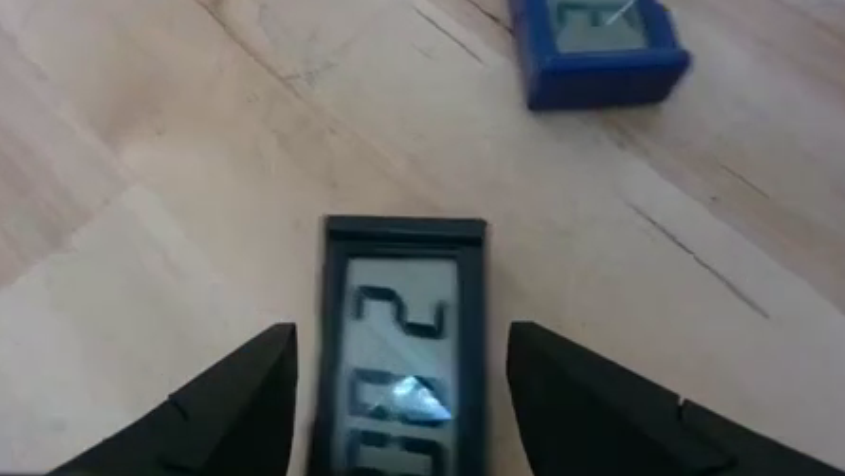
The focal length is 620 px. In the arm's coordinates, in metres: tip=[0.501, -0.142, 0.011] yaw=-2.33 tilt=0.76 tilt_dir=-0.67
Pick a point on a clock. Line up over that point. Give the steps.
Clock: pixel (398, 378)
Going straight down, the gripper lands at: (407, 353)
Gap right in the image ≈ -0.002 m
Gap up in the image ≈ -0.004 m
Image right, in the arm's axes = (cos(yaw), sin(yaw)) = (cos(-2.33), sin(-2.33)) = (-0.688, -0.725)
Image up, in the arm's axes = (-sin(yaw), cos(yaw)) = (0.725, -0.688)
Move = gap right × image right + gap up × image up = -0.002 × (-0.688, -0.725) + (-0.004) × (0.725, -0.688) = (-0.002, 0.004) m
Target = tip + move = (0.501, -0.142) + (-0.002, 0.004) = (0.499, -0.138) m
Distance to move = √((-0.002)² + 0.004²) = 0.004 m
Already lined up (within 0.02 m)? 0.004 < 0.02, so yes
